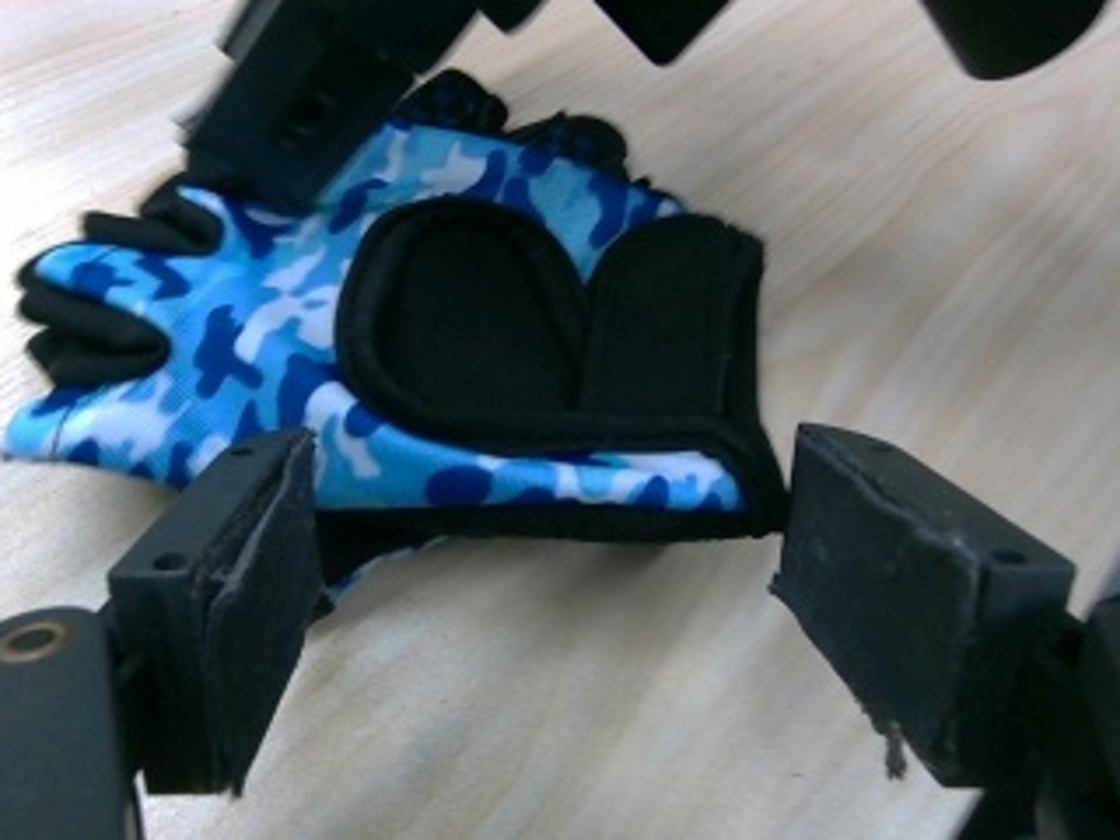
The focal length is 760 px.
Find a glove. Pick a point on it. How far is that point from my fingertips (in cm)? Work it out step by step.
Where the fingertips would meet: pixel (558, 470), depth ≈ 11.4 cm
Glove: pixel (491, 320), depth ≈ 12.8 cm
Forward = object depth - fingertip depth = 12.8 - 11.4 = 1.4 cm
Right of the fingertips ≈ -1.0 cm
Down from the fingertips ≈ -2.4 cm
Total distance = sqrt(forward^2 + right^2 + down^2) = sqrt(1.4^2 + (-1.0)^2 + (-2.4)^2) = 3.0 cm
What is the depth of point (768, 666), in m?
0.119
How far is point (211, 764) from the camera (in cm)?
6.6
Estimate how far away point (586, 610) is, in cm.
12.1
